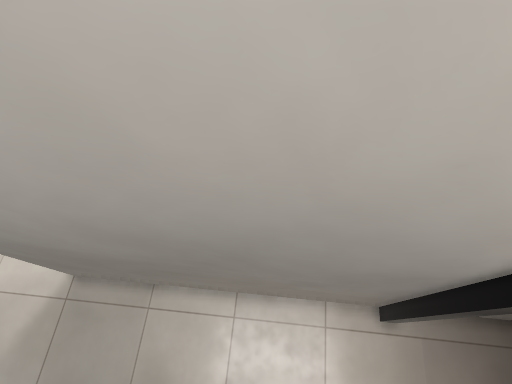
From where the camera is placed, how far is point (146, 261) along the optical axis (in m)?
0.666

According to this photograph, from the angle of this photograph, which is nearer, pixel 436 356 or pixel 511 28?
pixel 511 28

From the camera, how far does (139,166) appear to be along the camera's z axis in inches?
9.95

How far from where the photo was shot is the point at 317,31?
125 mm

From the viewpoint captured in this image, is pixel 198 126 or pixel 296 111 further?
pixel 198 126

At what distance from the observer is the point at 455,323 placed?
966 mm

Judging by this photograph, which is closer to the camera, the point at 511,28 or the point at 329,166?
the point at 511,28

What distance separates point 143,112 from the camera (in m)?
0.186

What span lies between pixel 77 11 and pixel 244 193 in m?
0.184

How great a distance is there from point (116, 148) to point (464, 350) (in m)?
1.157

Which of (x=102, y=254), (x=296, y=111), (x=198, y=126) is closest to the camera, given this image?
(x=296, y=111)

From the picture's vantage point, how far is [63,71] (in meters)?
0.161

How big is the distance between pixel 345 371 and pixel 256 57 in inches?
40.71

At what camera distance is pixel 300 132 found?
18.8cm

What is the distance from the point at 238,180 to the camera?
10.13 inches

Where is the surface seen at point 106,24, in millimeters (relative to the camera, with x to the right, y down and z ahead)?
(-66, -74, 132)

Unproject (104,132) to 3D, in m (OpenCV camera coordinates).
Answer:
(-0.106, -0.042, 0.211)

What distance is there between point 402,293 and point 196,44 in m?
0.742

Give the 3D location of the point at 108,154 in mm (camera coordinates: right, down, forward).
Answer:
(-117, -30, 239)

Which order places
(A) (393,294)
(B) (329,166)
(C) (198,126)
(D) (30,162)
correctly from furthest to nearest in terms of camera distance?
(A) (393,294) > (D) (30,162) > (B) (329,166) > (C) (198,126)

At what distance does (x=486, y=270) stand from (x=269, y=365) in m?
0.722

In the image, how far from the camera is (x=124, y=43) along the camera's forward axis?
0.140 m

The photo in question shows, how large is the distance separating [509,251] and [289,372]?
2.563 feet
